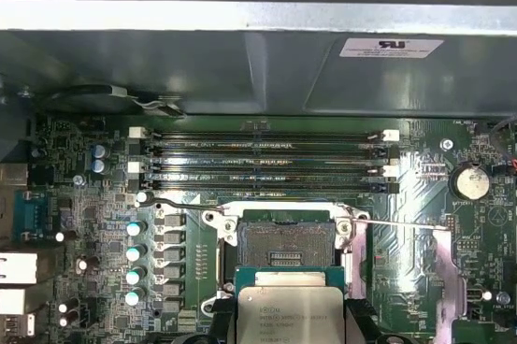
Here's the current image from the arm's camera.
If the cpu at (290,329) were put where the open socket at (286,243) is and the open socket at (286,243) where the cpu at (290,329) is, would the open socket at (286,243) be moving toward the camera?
yes
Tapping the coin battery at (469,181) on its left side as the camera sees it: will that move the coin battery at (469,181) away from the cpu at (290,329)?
yes
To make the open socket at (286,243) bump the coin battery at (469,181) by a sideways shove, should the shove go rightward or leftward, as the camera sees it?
rightward
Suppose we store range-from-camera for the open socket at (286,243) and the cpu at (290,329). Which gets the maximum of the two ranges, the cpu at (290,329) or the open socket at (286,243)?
the open socket
